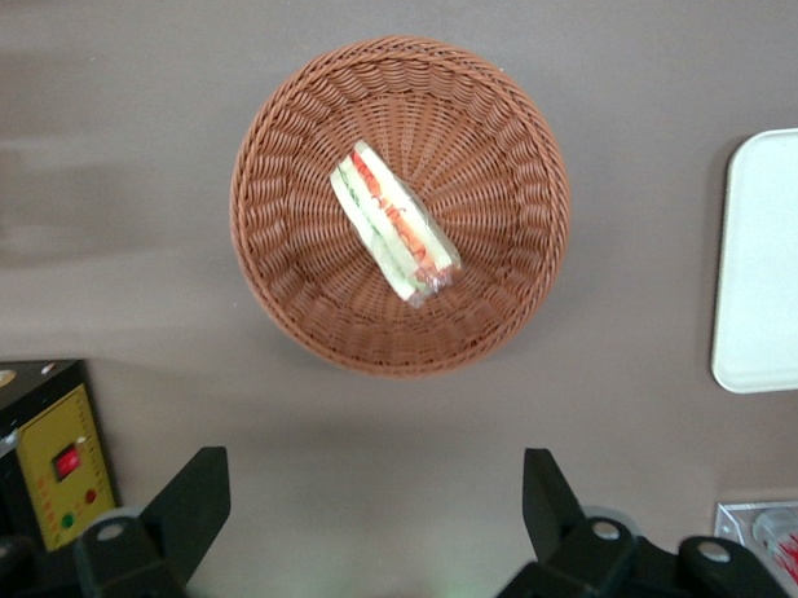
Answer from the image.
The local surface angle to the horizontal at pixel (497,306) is 58°.
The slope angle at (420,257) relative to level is 32°.
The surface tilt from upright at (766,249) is 90°.
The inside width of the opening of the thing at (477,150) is 27.3 cm.
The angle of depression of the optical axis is 72°.
